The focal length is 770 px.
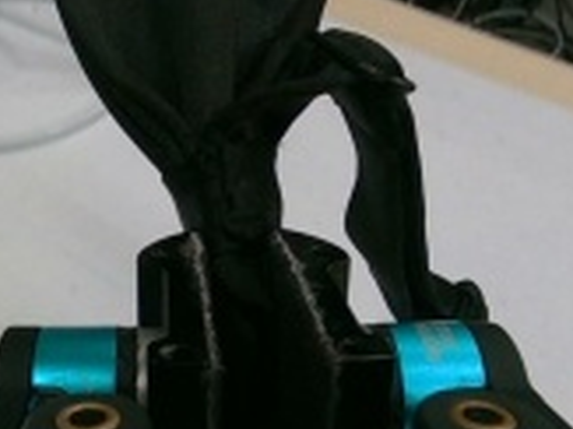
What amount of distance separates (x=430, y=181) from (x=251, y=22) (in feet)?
0.723

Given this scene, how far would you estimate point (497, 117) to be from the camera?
35.5 centimetres

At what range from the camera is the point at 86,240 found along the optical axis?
0.277m

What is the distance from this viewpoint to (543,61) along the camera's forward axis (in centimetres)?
43.3

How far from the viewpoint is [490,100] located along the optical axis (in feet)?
1.198

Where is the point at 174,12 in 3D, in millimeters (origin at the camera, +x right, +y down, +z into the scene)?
(-15, -27, 103)

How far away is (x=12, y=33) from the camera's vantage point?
0.381 m

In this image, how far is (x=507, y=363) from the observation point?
0.086 metres

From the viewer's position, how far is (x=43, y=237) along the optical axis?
27.7cm

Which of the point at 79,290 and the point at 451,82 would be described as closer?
the point at 79,290

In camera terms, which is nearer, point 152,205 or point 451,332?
point 451,332

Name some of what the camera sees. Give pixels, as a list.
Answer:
- black bow tie [205, 29]

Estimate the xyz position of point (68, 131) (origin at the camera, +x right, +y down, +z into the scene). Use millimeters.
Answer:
(-94, -36, 321)

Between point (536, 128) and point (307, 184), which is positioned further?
point (536, 128)

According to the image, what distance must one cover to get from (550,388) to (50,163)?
20.2cm

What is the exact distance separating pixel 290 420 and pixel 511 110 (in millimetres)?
292

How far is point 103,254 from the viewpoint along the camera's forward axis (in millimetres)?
273

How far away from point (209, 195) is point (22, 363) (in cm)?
3.5
